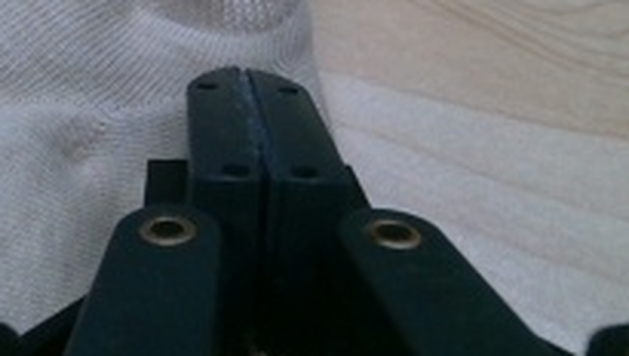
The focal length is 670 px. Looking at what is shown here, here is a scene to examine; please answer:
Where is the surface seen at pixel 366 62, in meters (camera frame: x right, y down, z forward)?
(0.010, -0.022, 0.131)

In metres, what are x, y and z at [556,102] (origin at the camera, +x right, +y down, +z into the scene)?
(0.045, -0.015, 0.137)

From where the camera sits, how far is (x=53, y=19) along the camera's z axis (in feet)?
0.288

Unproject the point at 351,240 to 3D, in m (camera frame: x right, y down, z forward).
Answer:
(0.003, 0.006, 0.070)

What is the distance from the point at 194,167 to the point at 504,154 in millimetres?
73

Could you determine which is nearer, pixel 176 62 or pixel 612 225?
pixel 176 62

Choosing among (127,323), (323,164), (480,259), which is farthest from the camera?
(480,259)

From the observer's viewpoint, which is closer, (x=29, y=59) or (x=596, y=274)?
(x=29, y=59)

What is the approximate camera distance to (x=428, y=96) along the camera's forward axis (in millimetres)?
131

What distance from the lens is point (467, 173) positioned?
0.416ft

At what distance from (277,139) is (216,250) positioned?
0.020 m

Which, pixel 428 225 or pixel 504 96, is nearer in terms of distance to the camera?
pixel 428 225

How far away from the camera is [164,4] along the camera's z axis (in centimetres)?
9.7

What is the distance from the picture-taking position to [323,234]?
75 mm

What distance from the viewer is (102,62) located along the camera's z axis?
9.1cm

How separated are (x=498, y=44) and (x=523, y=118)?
0.054ft

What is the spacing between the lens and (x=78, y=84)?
9.0 cm

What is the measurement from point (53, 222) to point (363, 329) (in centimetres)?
4.3

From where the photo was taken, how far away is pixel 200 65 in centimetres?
9.8

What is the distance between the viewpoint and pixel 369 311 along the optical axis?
0.066 metres

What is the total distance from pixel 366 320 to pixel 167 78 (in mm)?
48

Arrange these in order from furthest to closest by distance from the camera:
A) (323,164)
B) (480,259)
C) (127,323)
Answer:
(480,259), (323,164), (127,323)
